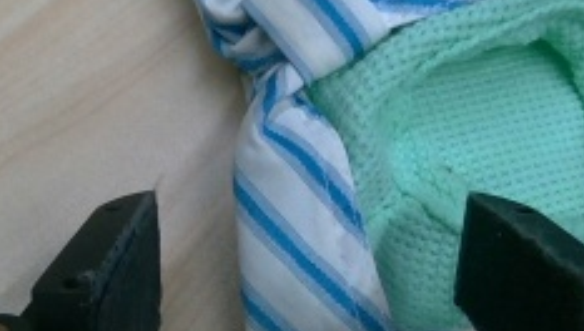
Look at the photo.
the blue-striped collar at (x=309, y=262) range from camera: 0.102 m
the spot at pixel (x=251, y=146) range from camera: 0.109 m
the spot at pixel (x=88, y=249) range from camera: 0.072 m
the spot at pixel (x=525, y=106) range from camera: 0.143 m
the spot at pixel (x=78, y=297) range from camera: 0.062 m
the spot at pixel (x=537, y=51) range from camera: 0.146 m
